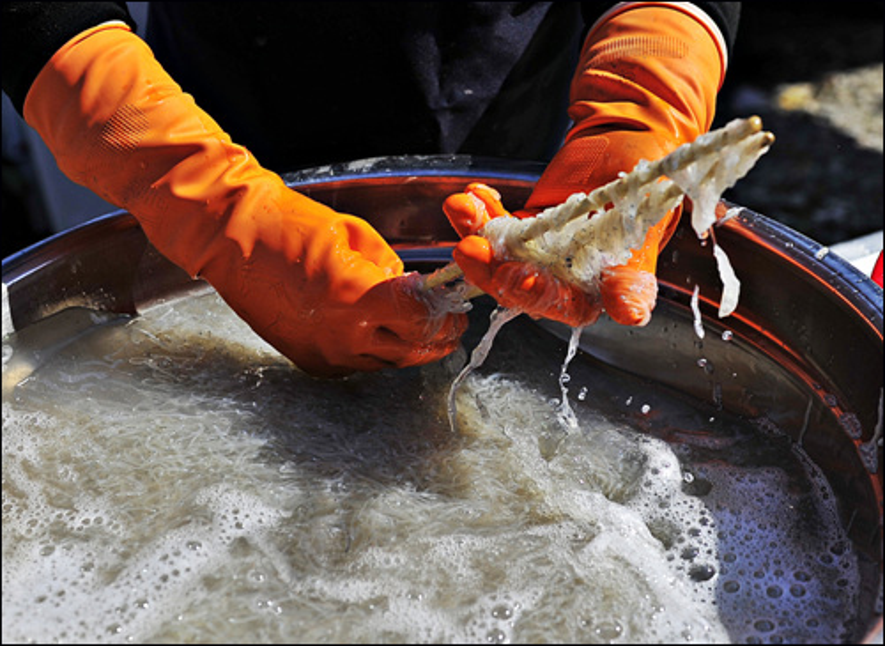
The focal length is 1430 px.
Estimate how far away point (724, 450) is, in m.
0.858
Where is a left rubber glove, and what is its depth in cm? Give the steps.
Position in the image: (230, 215)
Edge pixels: (46, 66), (422, 363)
Apparent span = √((422 - 46)² + (363 - 66)²) = 479 px
True span ≈ 28.0 cm
Distance = focal length × true span / apparent span = 1430 × 28.0 / 479 = 83.6 cm
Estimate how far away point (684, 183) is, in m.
0.669
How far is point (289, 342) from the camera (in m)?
0.859
